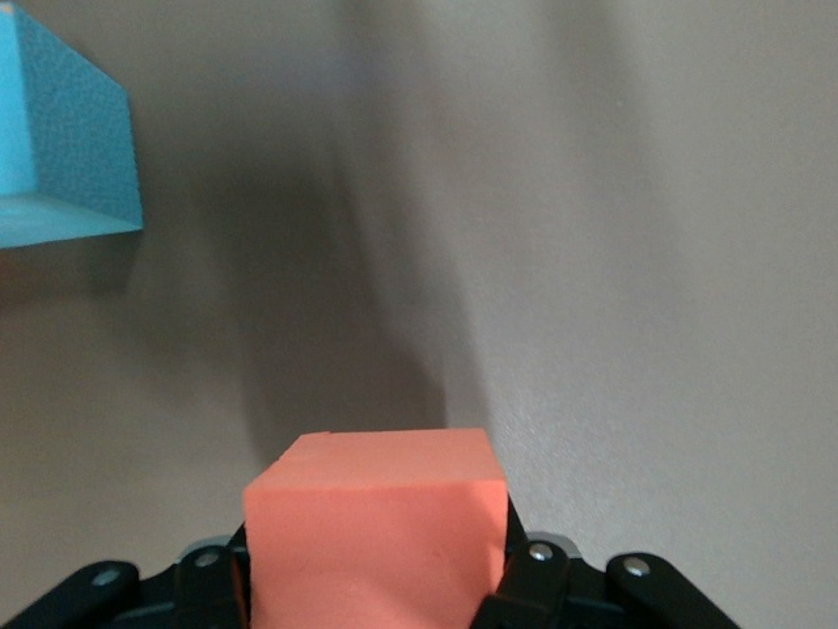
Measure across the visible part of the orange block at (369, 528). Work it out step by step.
Physical size ≈ 5.7 cm
Edge pixels: (246, 528), (504, 528)
Apparent size = 504 - 246 = 258 px
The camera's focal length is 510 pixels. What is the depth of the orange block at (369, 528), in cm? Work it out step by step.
Depth = focal length × physical size / apparent size = 510 × 5.7 / 258 = 11.3 cm
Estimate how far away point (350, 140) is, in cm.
21.3
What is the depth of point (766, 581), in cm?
20.8
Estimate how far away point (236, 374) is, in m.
0.208
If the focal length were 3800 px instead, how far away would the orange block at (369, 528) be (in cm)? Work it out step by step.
Depth = focal length × physical size / apparent size = 3800 × 5.7 / 258 = 84.0 cm
